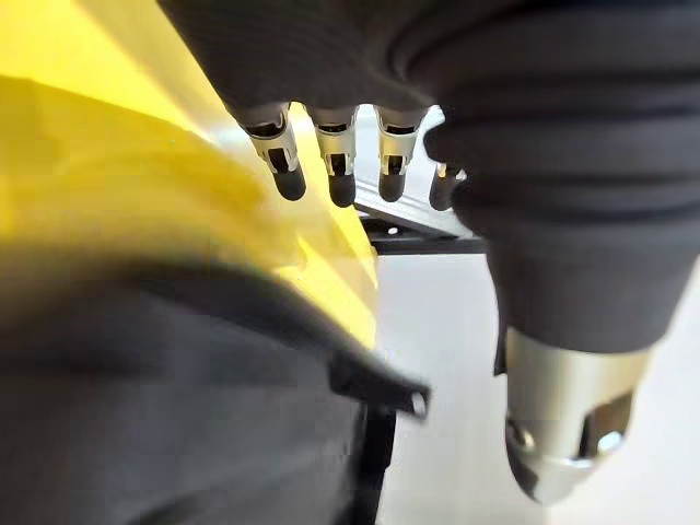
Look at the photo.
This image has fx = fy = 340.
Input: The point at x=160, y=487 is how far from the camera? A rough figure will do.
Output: 115 mm from the camera.
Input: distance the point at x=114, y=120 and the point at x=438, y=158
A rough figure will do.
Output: I get 99 mm.
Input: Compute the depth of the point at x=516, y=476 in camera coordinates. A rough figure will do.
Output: Around 117 mm.
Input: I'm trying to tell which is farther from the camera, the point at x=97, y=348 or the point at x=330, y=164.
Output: I'd go with the point at x=330, y=164.
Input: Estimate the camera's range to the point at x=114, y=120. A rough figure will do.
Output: 104 mm, roughly.
